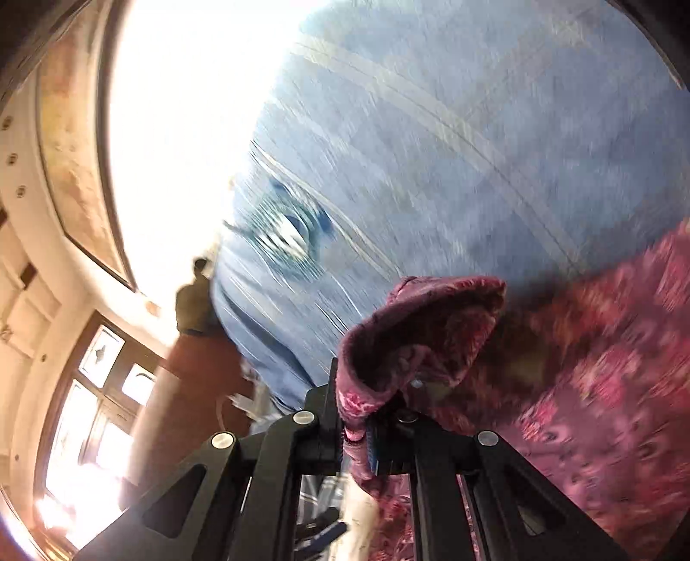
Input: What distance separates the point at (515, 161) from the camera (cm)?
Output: 15.4cm
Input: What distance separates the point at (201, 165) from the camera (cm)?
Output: 56.6cm
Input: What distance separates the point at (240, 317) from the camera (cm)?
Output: 54.8cm
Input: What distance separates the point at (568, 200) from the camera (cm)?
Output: 14.3cm
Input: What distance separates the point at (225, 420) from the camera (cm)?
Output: 65.8cm
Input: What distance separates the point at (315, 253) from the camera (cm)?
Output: 32.4cm
